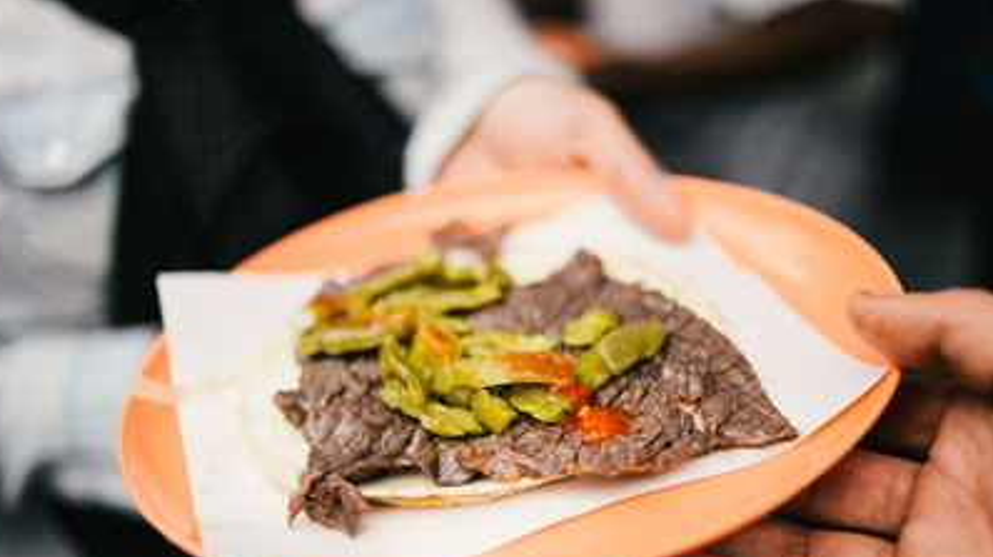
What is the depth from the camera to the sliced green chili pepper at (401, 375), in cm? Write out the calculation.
Edges: (383, 344), (422, 416)
Physical size parallel to the image plane ≈ 2.6 cm
Apparent size = √((422 − 383)² + (416 − 344)²) = 82 px
Focal length ≈ 1110 px
Distance from the camera = focal length × physical size / apparent size = 1110 × 2.6 / 82 = 35.2 cm
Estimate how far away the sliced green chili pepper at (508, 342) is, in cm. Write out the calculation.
Edges: (462, 345), (555, 339)
Physical size parallel to the image plane ≈ 3.1 cm
Apparent size = √((555 − 462)² + (345 − 339)²) = 93 px
Distance from the camera = focal length × physical size / apparent size = 1110 × 3.1 / 93 = 37.0 cm
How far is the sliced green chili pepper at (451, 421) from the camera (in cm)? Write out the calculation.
Edges: (419, 414), (485, 431)
Physical size parallel to the image plane ≈ 2.1 cm
Apparent size = √((485 − 419)² + (431 − 414)²) = 68 px
Distance from the camera = focal length × physical size / apparent size = 1110 × 2.1 / 68 = 34.3 cm
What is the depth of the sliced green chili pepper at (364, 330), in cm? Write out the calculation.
Edges: (297, 343), (415, 326)
Physical size parallel to the image plane ≈ 4.0 cm
Apparent size = √((415 − 297)² + (343 − 326)²) = 119 px
Distance from the camera = focal length × physical size / apparent size = 1110 × 4.0 / 119 = 37.3 cm
